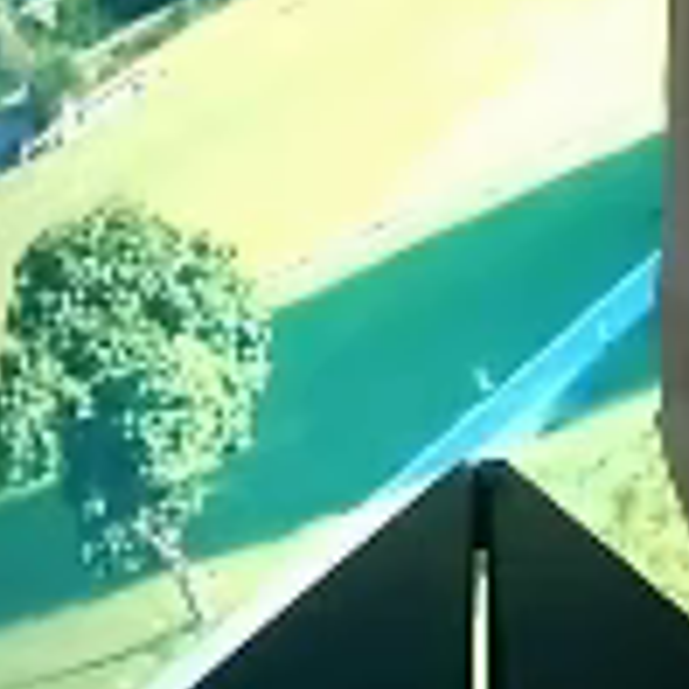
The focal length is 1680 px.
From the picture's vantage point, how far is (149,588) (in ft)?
1.696

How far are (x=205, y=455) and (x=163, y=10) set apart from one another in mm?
138

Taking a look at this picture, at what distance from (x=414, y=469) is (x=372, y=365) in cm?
3.3

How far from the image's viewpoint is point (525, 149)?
48.6 centimetres

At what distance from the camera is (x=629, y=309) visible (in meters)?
0.475

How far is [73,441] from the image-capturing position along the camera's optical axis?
0.518 m

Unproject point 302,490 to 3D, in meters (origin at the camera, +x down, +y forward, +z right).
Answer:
(0.044, 0.508, -0.012)

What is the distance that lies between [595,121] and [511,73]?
0.096 feet

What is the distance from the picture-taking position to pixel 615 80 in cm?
47.6

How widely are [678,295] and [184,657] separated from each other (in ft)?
0.606

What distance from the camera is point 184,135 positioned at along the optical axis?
1.688 ft

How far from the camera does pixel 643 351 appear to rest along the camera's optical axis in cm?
47.4

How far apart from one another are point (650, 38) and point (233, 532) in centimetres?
19.3

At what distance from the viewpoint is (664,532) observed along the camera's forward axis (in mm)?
469

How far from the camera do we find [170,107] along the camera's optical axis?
1.690 feet

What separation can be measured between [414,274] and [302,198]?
4.2cm

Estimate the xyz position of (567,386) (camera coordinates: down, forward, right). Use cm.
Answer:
(1.2, 48.2, 6.4)

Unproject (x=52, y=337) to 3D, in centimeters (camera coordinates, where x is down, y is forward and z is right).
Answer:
(-0.2, 51.9, -8.9)
